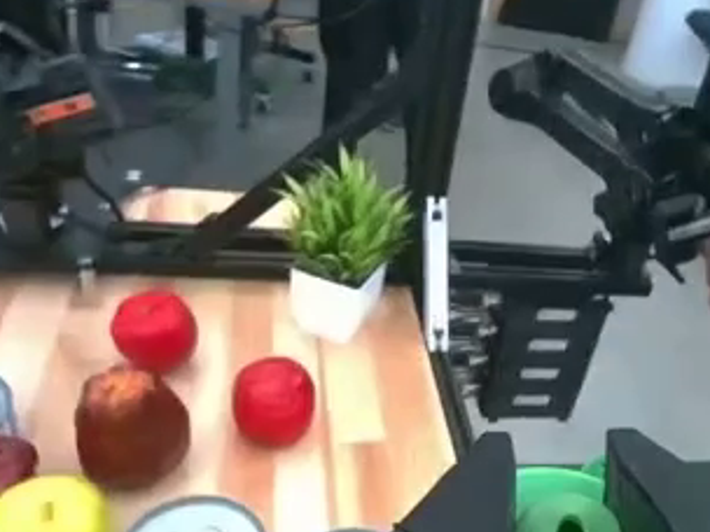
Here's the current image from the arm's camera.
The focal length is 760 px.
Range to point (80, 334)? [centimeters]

around 70.0 cm

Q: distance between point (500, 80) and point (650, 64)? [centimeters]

around 391.9 cm

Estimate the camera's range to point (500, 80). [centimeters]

around 99.3 cm

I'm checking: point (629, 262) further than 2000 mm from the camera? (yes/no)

no

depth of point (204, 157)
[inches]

around 105.6 in

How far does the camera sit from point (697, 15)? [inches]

around 164.8 in

